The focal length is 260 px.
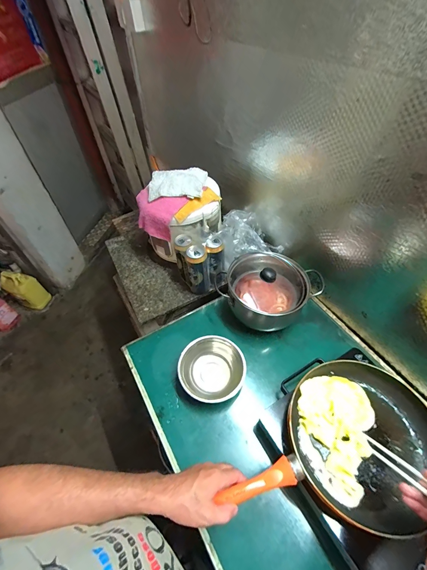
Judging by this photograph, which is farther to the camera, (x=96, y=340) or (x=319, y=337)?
(x=96, y=340)

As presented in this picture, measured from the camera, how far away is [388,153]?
1.620 ft

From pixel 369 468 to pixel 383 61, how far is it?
0.728 m

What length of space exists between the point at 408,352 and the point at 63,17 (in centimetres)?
225.8

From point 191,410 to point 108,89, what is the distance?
159.7cm

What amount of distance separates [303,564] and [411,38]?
91.0 cm

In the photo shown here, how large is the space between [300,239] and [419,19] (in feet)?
1.650

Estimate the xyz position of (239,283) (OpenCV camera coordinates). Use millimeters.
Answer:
(82, -5, 805)

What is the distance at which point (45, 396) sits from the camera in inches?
58.61

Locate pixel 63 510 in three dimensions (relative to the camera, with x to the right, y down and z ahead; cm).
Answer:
(-19.5, 29.4, 33.9)

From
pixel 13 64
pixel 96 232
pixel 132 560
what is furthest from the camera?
pixel 96 232

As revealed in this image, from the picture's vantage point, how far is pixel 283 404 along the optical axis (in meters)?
0.574

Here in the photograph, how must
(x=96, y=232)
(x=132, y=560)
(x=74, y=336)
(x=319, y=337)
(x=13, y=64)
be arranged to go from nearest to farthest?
(x=132, y=560) < (x=319, y=337) < (x=13, y=64) < (x=74, y=336) < (x=96, y=232)

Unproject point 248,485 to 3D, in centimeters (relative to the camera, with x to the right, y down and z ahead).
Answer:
(5.8, 33.1, 43.0)

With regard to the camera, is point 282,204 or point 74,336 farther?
point 74,336

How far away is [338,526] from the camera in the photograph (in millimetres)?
549

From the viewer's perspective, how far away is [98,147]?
6.490 feet

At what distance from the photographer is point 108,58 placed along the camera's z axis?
51.81 inches

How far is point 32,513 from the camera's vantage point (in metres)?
0.324

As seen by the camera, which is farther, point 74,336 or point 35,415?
point 74,336

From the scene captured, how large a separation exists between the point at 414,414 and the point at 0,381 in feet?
6.529

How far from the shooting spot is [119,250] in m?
1.048

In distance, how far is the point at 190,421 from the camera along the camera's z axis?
61.8 centimetres
